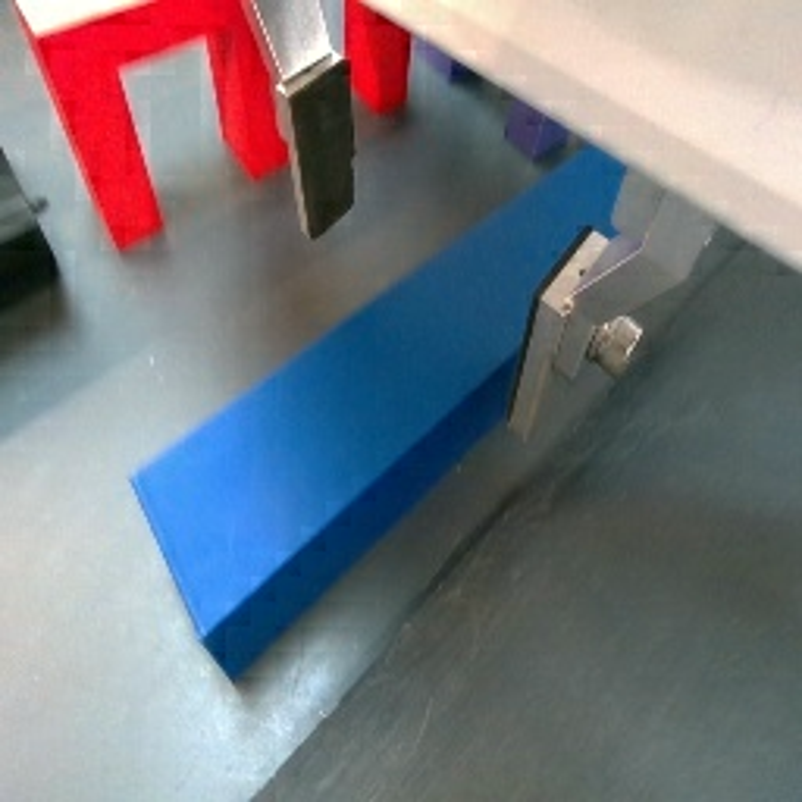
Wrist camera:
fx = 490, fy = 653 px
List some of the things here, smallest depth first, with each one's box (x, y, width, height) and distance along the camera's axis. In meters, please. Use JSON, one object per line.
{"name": "blue rectangular block", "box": [132, 150, 491, 527], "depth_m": 0.120}
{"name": "red arch block", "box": [19, 0, 269, 247], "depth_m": 0.158}
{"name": "red arch block", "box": [345, 0, 65, 113], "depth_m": 0.235}
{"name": "purple block", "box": [504, 100, 66, 60], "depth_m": 0.241}
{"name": "purple block", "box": [417, 41, 59, 40], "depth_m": 0.272}

